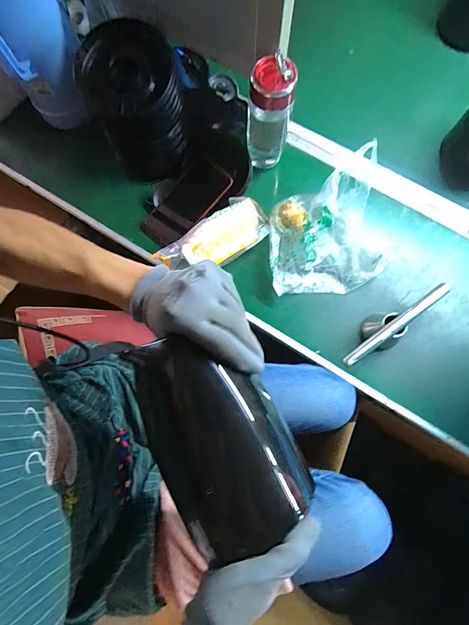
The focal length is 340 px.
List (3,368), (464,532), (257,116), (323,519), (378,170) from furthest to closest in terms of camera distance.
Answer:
(464,532), (378,170), (257,116), (323,519), (3,368)

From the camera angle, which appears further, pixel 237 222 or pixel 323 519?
pixel 237 222

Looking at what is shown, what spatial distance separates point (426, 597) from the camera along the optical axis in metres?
0.698

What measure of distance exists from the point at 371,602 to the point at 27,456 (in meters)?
0.823

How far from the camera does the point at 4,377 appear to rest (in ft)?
0.916

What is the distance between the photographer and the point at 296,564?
0.265 meters

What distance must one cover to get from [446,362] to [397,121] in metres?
0.679

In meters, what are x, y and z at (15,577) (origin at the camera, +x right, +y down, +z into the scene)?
(-0.151, 0.183, 0.228)

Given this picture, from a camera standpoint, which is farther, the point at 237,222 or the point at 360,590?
the point at 360,590

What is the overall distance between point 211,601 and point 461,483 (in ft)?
2.547

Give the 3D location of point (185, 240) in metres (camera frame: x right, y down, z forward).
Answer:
(-0.082, -0.121, 0.580)

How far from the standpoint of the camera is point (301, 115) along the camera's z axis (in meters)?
0.941

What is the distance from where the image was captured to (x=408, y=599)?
27.87 inches

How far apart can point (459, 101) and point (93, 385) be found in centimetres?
101.8

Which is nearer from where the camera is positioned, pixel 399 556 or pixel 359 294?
pixel 359 294

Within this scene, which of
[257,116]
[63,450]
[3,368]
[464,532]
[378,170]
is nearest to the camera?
[3,368]

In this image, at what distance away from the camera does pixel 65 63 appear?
1.784 feet

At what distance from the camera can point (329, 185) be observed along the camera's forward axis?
21.43 inches

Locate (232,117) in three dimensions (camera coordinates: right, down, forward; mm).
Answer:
(-4, -369, 667)

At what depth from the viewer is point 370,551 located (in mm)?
418

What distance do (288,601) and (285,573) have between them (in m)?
0.537

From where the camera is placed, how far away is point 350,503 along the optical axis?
0.429 m

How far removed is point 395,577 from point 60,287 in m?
0.898
